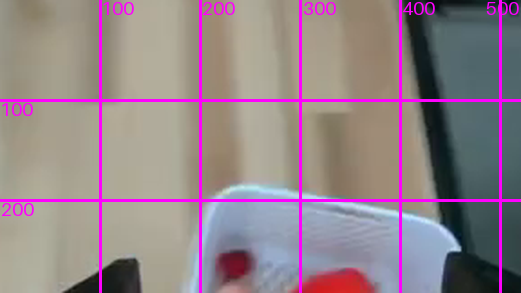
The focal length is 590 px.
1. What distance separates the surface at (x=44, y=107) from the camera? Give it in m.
0.428
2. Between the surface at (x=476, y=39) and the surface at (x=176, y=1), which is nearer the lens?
surface at (x=176, y=1)
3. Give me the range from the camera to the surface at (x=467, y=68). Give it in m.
1.223
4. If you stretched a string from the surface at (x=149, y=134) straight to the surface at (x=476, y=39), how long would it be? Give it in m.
1.005
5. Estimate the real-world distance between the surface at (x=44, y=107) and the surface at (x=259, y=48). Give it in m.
0.170
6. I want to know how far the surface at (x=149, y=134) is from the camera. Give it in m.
0.427
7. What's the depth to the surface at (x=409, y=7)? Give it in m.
0.490
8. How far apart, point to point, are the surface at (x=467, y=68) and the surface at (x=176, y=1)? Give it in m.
0.896
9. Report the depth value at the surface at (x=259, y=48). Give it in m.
0.464
